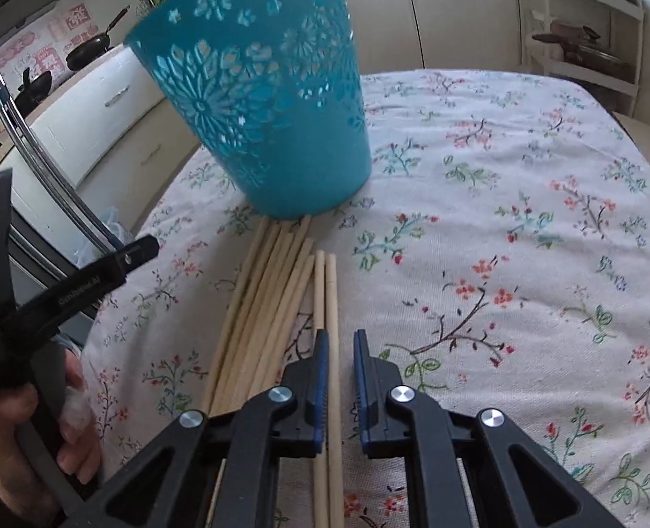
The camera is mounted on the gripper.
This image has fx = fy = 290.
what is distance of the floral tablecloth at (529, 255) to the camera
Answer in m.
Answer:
~0.125 meters
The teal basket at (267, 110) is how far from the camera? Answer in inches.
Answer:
~4.9 inches
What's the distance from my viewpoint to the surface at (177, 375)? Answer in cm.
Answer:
~14.8 centimeters
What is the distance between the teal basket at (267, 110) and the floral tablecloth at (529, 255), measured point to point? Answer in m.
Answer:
~0.154 meters
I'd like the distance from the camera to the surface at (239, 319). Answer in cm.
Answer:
~15.6 centimeters
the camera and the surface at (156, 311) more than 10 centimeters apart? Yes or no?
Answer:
yes
